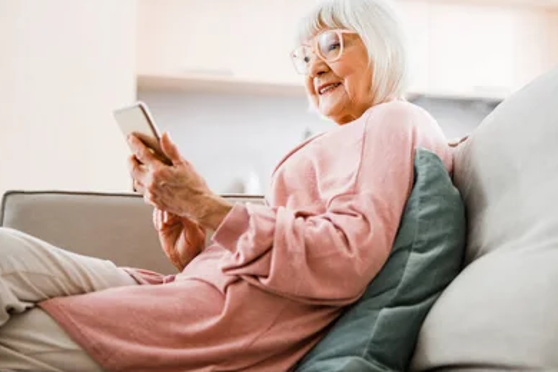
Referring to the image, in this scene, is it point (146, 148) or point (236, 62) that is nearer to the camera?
point (146, 148)

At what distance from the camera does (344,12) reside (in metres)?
1.70

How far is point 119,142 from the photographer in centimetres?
387

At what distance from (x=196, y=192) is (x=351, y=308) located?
0.30 metres

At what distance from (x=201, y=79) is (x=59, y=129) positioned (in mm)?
705

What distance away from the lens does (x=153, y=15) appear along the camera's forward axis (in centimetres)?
408

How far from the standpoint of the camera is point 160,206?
4.48 ft

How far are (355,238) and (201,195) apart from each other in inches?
10.4

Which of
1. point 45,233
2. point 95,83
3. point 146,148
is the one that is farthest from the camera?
point 95,83

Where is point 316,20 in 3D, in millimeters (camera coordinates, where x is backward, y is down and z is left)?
(-1730, -330, -76)

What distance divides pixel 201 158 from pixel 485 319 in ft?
11.6

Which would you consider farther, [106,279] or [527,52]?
[527,52]

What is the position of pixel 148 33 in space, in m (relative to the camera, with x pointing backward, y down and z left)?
(-4.06, -0.71, 0.61)

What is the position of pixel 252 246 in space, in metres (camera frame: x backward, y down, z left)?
(-1.23, 0.09, 0.04)

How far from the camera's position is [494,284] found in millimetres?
1041

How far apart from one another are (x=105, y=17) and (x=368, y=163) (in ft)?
9.33

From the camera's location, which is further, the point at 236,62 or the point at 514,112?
the point at 236,62

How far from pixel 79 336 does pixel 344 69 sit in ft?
2.50

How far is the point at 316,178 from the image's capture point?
1.43m

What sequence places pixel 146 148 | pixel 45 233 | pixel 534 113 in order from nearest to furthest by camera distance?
pixel 534 113 → pixel 146 148 → pixel 45 233

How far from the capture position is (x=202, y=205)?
1331 millimetres

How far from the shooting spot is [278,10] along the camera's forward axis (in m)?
4.23

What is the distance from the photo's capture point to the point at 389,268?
1.23 metres
